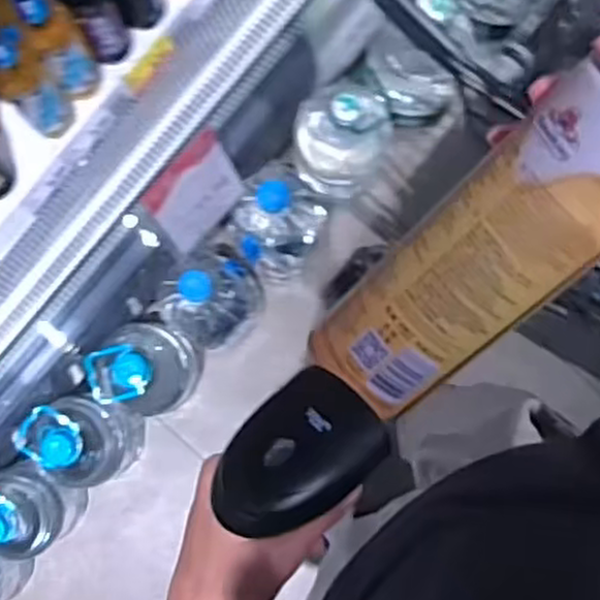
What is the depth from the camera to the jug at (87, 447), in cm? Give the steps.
Opposite edges: (12, 441), (144, 441)
Physical span parallel to the image plane ≈ 24.4 cm
Apparent span = 144 - 12 = 132 px
Focal length ≈ 780 px
Depth = focal length · physical span / apparent span = 780 · 24.4 / 132 = 144.2 cm
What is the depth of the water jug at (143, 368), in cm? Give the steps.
Opposite edges: (82, 364), (203, 364)
Physical span parallel to the image plane ≈ 22.1 cm
Apparent span = 203 - 82 = 121 px
Depth = focal length · physical span / apparent span = 780 · 22.1 / 121 = 142.5 cm
